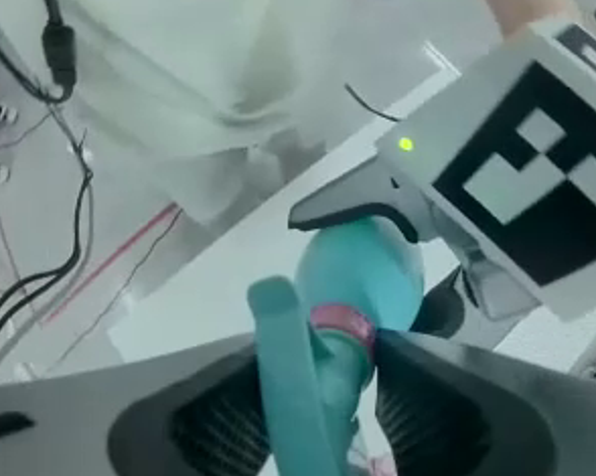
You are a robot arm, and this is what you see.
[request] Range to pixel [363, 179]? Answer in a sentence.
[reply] Measured from the camera, pixel [363, 179] is 14.4 cm away.
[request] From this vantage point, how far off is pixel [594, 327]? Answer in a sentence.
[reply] From the viewpoint of this photo, pixel [594, 327] is 42.6 cm away.
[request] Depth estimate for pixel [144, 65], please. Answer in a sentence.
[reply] The distance from the camera to pixel [144, 65] is 20.6 cm.
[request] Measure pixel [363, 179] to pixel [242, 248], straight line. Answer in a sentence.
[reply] The direct distance between pixel [363, 179] and pixel [242, 248] works out to 38.0 cm.
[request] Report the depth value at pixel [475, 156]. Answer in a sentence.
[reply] The estimated depth of pixel [475, 156] from the camera is 6.7 cm.
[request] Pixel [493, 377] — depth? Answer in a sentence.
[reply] In camera coordinates, pixel [493, 377] has a depth of 6.6 cm.
